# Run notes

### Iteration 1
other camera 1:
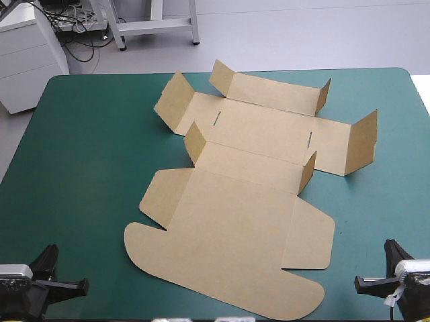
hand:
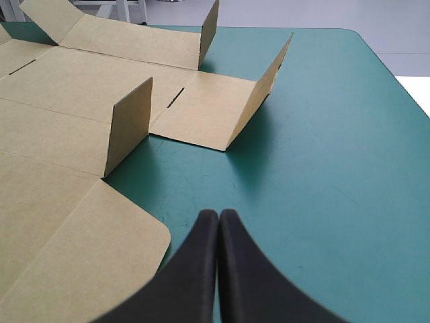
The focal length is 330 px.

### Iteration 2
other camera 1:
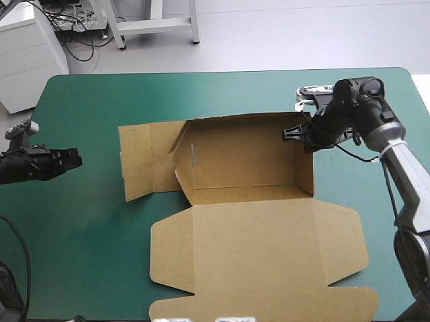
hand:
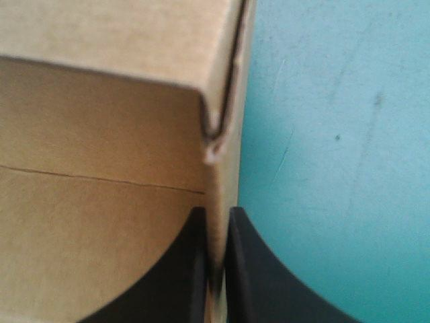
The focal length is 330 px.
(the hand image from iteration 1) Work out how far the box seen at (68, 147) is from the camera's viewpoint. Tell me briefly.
Somewhere near 398 millimetres.
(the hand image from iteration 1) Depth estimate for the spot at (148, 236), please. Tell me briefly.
Roughly 307 millimetres from the viewpoint.
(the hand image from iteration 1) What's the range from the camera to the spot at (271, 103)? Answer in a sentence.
It's about 490 millimetres away.
